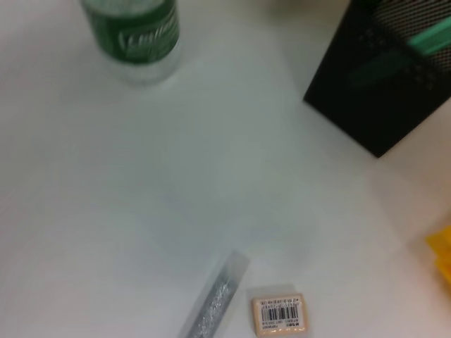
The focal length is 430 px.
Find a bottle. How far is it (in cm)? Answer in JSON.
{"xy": [137, 35], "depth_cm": 25.7}
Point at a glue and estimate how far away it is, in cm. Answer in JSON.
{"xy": [211, 310], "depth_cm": 26.6}
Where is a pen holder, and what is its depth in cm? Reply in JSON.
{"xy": [380, 91], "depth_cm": 25.3}
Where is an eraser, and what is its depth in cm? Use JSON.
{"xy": [280, 313], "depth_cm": 25.7}
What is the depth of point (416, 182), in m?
0.305
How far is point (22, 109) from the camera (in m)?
0.301
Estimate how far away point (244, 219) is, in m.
0.287
